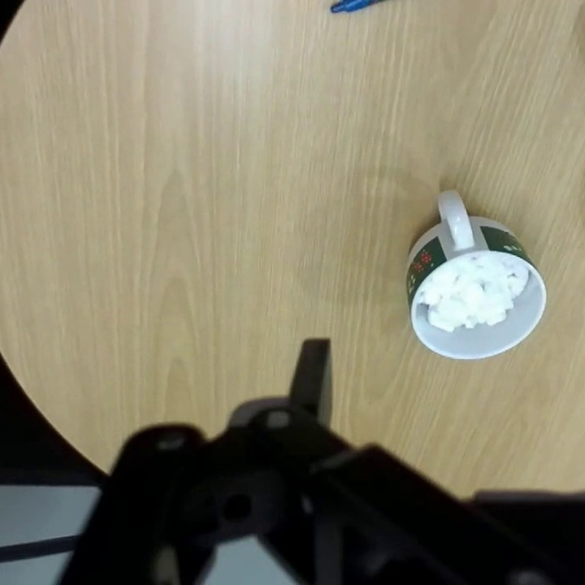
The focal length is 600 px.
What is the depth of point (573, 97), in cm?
51.1
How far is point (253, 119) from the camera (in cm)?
49.8
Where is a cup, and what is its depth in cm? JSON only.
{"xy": [461, 236], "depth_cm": 49.1}
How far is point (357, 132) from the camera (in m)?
0.512
